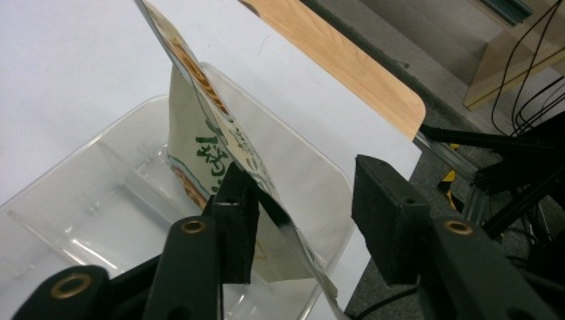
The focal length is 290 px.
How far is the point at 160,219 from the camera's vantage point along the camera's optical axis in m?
0.208

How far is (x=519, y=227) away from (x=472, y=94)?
0.597m

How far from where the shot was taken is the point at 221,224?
0.240ft

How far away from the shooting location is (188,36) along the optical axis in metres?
0.275

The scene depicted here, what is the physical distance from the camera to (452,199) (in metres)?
1.107

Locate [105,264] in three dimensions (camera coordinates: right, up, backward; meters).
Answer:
(-0.115, -0.069, -0.188)

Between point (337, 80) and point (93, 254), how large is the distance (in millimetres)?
266

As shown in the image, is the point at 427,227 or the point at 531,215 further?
the point at 531,215

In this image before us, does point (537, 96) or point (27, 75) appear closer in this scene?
point (27, 75)

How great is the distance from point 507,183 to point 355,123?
1071 mm

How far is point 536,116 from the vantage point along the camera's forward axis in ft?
4.018

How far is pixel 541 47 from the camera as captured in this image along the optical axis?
1.004 metres

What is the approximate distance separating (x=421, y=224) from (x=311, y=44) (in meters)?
0.313

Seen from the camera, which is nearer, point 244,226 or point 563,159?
point 244,226

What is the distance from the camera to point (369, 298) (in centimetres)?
87.8

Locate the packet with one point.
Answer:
(205,126)

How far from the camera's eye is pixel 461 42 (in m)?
1.492

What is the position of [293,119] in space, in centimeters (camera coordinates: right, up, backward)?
(1.1, 3.8, -27.5)
